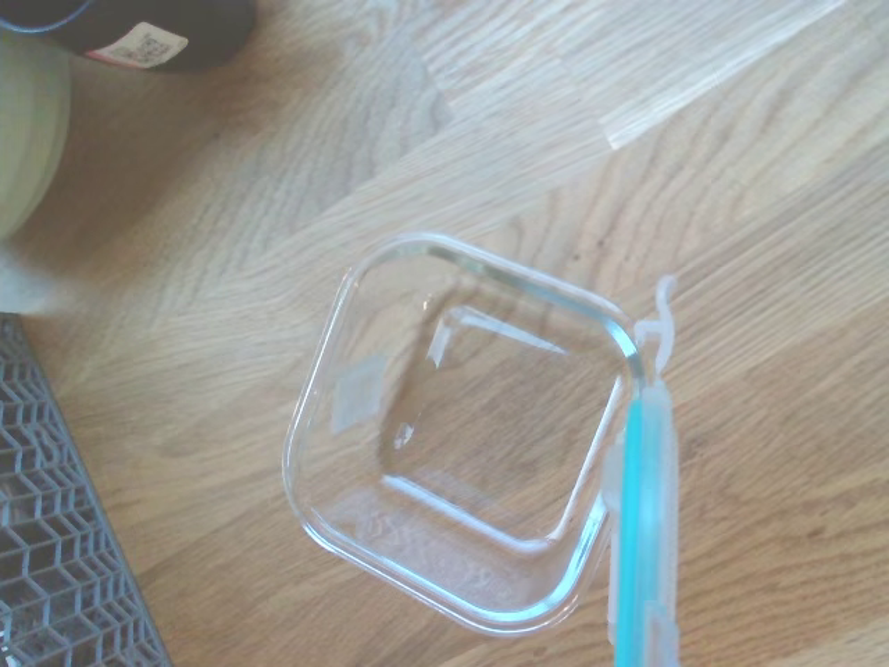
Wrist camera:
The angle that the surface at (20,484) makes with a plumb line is 2 degrees.
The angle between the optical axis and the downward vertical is 21 degrees.
